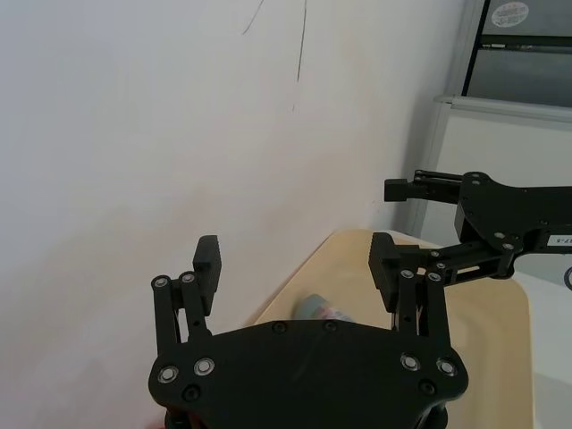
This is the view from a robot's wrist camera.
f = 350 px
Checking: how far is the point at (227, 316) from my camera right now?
~35.5 cm
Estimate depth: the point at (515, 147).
~69.9 cm
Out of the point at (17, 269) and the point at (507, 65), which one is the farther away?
The point at (507, 65)
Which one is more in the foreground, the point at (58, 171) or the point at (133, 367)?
The point at (58, 171)
